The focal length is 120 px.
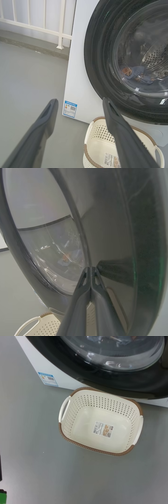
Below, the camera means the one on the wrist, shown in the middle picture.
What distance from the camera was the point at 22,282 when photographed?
2.773 feet

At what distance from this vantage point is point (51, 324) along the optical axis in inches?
16.22

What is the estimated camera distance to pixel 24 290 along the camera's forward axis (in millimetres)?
763

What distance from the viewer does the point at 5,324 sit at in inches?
21.94

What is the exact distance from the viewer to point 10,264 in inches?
43.99

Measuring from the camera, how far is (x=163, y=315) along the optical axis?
0.556 ft

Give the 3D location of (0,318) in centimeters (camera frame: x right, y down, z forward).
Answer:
(-43.9, 35.1, 59.1)

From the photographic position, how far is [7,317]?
590 millimetres

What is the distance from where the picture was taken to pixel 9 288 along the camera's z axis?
80.3 cm

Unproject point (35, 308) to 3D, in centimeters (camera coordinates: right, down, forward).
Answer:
(-26.7, 30.9, 62.3)

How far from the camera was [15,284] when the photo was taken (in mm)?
838

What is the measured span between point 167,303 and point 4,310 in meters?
0.79

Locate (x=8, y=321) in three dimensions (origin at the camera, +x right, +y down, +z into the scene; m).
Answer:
(-0.383, 0.353, 0.571)
